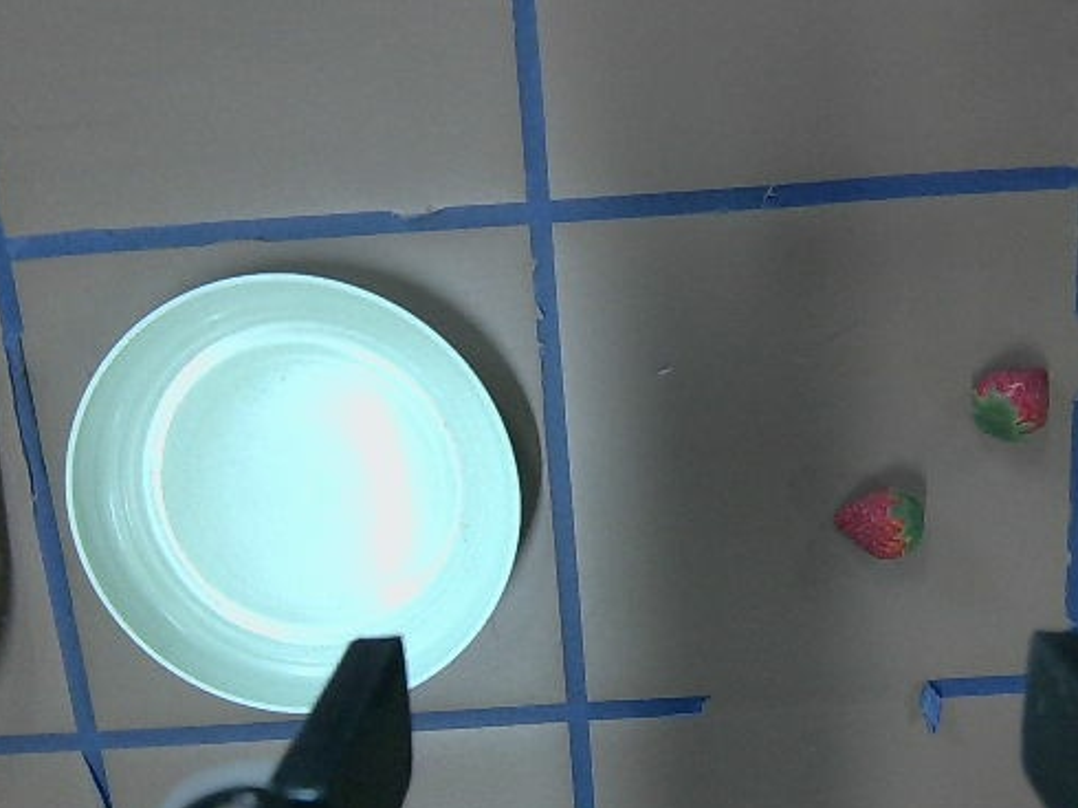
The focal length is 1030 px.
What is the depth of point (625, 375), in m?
0.461
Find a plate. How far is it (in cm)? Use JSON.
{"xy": [293, 481], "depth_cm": 46.7}
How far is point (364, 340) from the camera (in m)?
0.448
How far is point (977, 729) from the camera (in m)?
0.502
